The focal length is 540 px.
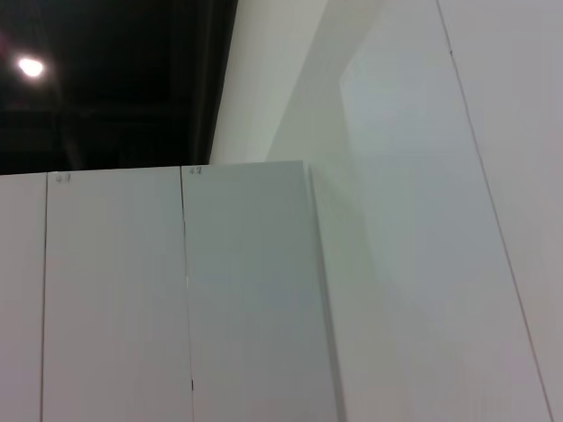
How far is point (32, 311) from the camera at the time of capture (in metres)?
1.262

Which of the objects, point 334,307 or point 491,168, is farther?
point 334,307

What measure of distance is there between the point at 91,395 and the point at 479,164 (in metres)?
0.965

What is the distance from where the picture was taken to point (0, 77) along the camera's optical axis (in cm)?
462.7

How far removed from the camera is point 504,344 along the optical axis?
67.4 cm

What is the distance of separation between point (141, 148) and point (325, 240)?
449.9 cm

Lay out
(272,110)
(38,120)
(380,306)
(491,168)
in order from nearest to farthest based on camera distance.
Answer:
(491,168)
(380,306)
(272,110)
(38,120)

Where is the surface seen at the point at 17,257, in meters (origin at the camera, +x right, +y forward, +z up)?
(-0.619, 1.301, -0.109)

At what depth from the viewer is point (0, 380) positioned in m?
1.201

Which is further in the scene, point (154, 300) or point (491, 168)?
point (154, 300)

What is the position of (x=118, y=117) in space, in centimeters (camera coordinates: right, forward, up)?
(-150.4, 509.8, 86.4)

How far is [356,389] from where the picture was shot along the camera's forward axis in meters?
1.175

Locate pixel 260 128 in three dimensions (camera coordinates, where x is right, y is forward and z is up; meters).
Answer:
(-0.080, 2.057, 0.311)

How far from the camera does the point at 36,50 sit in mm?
4323

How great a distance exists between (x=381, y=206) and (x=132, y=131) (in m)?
4.740

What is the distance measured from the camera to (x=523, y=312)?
0.639 metres

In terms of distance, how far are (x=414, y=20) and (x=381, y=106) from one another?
0.173m

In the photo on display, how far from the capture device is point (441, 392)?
32.37 inches

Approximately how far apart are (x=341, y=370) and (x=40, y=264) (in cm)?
74.9

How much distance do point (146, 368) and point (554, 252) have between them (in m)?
0.949

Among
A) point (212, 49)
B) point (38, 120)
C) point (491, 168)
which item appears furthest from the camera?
point (38, 120)

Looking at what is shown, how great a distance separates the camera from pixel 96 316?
4.194ft
